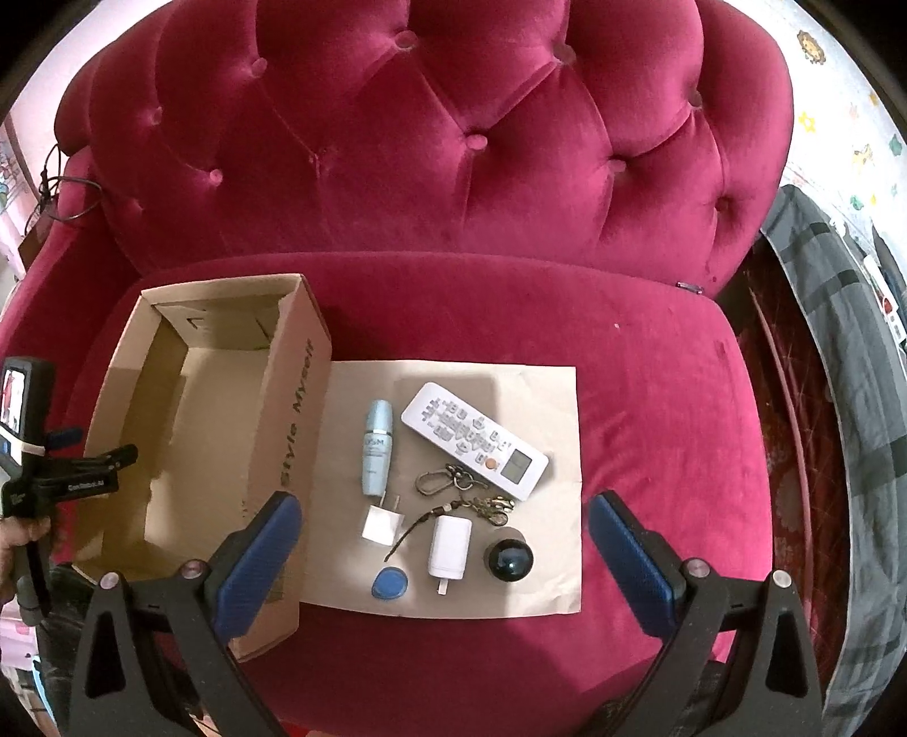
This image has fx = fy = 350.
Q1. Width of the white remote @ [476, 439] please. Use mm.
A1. 45 mm.

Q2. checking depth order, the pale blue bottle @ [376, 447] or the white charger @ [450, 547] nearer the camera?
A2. The white charger.

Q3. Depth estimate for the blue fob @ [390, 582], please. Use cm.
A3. 25.5 cm.

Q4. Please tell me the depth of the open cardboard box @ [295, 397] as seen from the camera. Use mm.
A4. 259 mm.

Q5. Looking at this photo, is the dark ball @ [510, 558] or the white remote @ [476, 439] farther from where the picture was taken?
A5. The white remote.

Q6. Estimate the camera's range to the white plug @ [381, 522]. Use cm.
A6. 26.2 cm.

